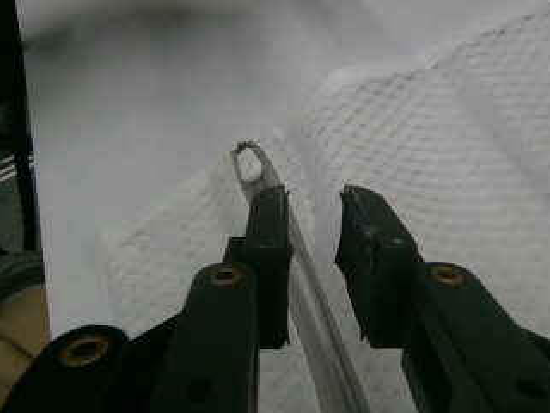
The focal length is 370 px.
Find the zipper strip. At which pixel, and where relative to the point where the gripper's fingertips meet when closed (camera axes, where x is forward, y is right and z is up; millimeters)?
(313, 302), offset (35, 1, -29)

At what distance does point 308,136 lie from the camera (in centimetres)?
17.8

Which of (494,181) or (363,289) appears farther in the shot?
(494,181)

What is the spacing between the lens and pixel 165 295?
0.17 metres

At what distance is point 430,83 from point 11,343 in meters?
0.29

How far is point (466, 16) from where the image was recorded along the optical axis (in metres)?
0.20

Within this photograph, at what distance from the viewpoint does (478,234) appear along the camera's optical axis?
144mm

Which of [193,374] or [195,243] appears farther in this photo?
[195,243]

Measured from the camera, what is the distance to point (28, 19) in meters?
0.32

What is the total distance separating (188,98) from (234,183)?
75mm

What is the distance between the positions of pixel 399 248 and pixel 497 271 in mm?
88

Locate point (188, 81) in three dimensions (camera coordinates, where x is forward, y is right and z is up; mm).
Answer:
(235, -54, 78)

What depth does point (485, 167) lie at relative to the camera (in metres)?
0.15

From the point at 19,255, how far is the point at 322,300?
291mm

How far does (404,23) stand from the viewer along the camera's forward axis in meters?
0.21

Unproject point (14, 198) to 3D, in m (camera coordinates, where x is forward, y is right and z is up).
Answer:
(1.044, -0.709, 0.021)

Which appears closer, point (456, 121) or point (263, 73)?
point (456, 121)

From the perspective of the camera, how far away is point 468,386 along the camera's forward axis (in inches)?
1.87
